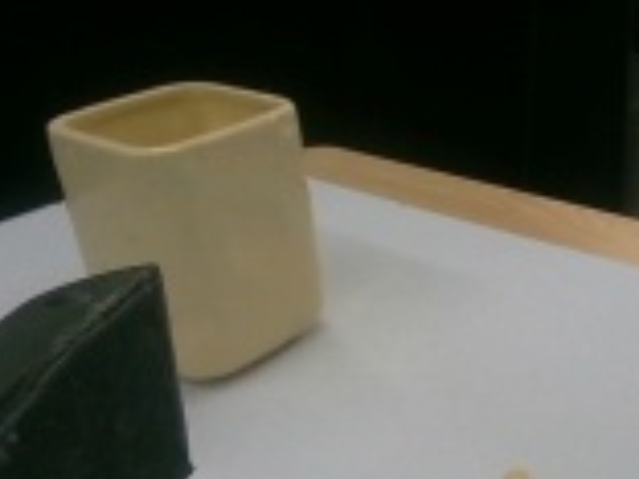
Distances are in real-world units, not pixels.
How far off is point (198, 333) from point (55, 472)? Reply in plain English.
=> I'd say 325 mm.
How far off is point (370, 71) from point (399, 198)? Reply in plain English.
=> I'd say 785 mm.
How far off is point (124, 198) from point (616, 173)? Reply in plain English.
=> I'd say 1379 mm.
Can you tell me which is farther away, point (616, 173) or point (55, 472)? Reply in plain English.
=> Point (616, 173), by depth.
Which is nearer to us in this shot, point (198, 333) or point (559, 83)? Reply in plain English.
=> It looks like point (198, 333) is nearer.
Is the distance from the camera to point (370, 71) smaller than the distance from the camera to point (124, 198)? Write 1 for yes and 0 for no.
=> 0
